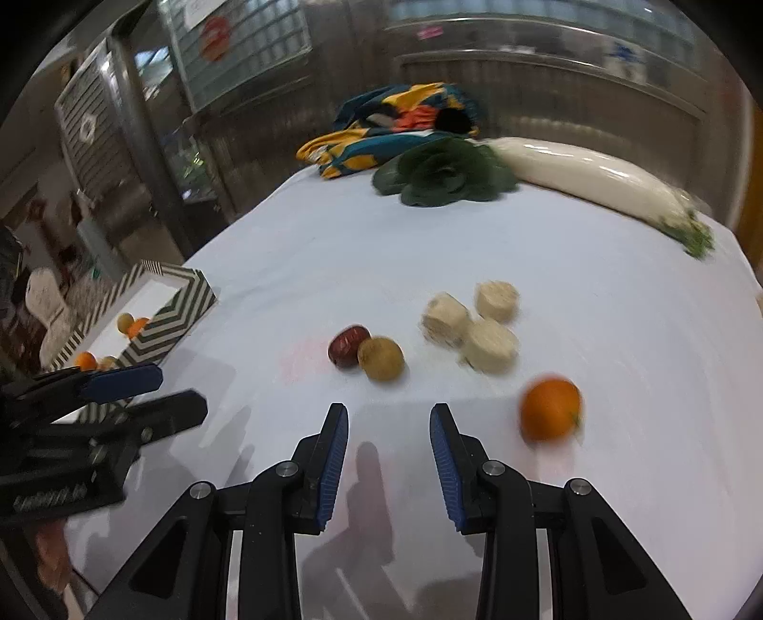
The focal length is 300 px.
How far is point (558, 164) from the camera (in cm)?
26.8
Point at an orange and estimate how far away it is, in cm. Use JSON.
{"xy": [552, 403], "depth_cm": 11.0}
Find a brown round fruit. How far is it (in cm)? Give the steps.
Pixel: (343, 349)
Edges: (337, 366), (356, 325)
Size in the image = √((356 - 337)² + (366 - 325)²) = 45 px
Actual size ≈ 2.7 cm
Distance from the camera = focal length · actual size / size in the image = 300 · 2.7 / 45 = 18.0 cm
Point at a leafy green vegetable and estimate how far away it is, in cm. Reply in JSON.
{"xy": [438, 173], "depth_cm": 30.9}
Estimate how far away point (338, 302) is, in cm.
21.9
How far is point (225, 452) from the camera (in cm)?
15.0
